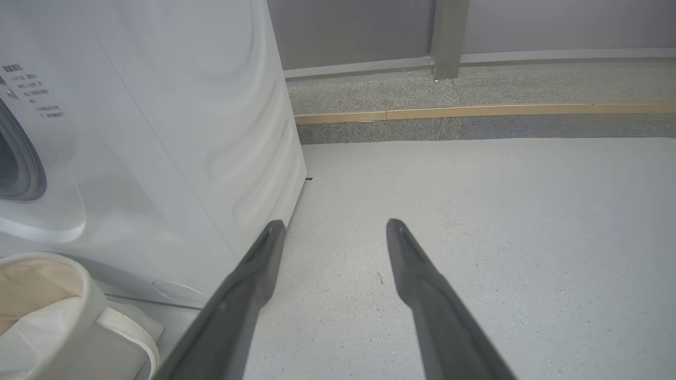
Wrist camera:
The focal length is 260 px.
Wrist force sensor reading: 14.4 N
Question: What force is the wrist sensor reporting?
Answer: The wrist sensor is reporting 14.4 N.

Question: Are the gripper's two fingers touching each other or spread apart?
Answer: The two fingers are spread apart.

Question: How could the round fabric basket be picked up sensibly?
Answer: Grip it by the strap handle on its side and lift gently so it doesn't tip.

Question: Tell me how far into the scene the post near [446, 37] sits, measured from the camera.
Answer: About 0.895 metres.

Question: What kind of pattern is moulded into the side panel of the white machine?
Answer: Wavy, curved ridges

